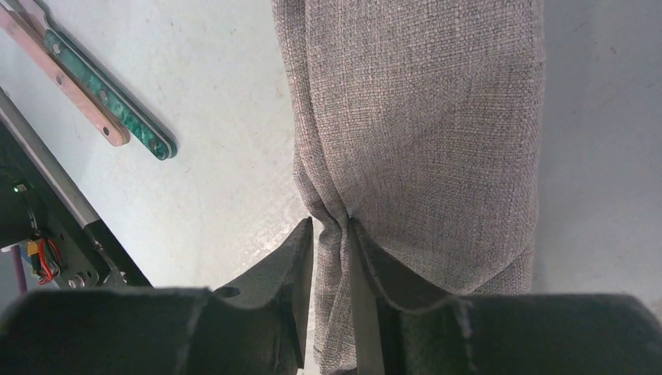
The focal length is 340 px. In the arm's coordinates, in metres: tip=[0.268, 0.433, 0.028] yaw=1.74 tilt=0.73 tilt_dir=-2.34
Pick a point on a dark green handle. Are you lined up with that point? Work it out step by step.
Dark green handle: at (134, 120)
Going straight down, the gripper lands at: (330, 225)
Offset right in the picture ≈ -0.133 m
Offset up in the picture ≈ 0.038 m
Picture right, in the arm's axes = (cos(yaw), sin(yaw)) = (cos(1.74), sin(1.74)) = (-0.168, 0.986)
Picture up, in the arm's axes = (-sin(yaw), cos(yaw)) = (-0.986, -0.168)
Move = offset right * picture right + offset up * picture up = -0.133 * (-0.168, 0.986) + 0.038 * (-0.986, -0.168) = (-0.015, -0.138) m
Goal = tip + move = (0.268, 0.433) + (-0.015, -0.138) = (0.253, 0.295) m
Length of the move = sqrt((-0.015)^2 + (-0.138)^2) = 0.139 m
Lined up (within 0.02 m)? 0.139 >= 0.02, so no
